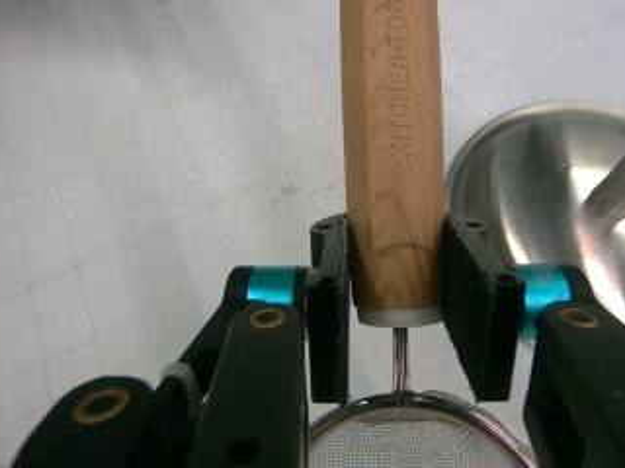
1. Report the depth value at the point at column 487, row 332. Tell me briefly.
2.7 in from the camera.
2. Report the depth value at the point at column 143, row 221. Tell me briefly.
9.0 in from the camera.
3. Report the depth value at the point at column 147, row 367. Tell me briefly.
7.7 in from the camera.
4. Report the depth value at the point at column 459, row 225. Tell me briefly.
3.4 in from the camera.
5. Report the depth value at the point at column 446, row 238. Tell me briefly.
3.5 in from the camera.
6. Report the depth value at the point at column 350, row 429. Tell me briefly.
3.5 in from the camera.
7. Where along the depth axis is the point at column 477, row 295, counting from the camera? Tell me briefly.
Close to 2.8 in.
